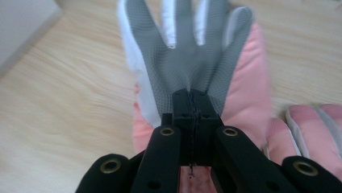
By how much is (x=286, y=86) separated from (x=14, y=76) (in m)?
0.35

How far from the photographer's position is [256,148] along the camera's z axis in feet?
0.20

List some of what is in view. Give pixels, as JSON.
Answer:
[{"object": "pink glove", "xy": [246, 88]}]

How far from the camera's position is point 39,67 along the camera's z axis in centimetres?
24.2

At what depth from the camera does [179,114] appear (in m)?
0.08

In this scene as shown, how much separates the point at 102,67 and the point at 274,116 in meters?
0.22

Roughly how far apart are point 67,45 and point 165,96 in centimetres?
20.4

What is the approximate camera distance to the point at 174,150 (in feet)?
0.20

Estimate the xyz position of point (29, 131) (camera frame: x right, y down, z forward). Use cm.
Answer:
(-16.5, 4.1, 20.3)

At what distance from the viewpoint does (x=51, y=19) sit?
0.28 metres

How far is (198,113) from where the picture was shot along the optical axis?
0.09 meters

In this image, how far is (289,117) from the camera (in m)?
0.17

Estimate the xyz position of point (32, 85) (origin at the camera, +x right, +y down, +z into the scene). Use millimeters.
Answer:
(-183, -14, 230)

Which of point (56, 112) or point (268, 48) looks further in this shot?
point (268, 48)

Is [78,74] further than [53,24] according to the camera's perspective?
No

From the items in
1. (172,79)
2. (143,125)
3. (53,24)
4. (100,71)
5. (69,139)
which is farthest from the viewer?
(53,24)

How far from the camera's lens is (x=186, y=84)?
5.57 inches

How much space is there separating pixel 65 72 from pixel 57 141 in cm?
9.3
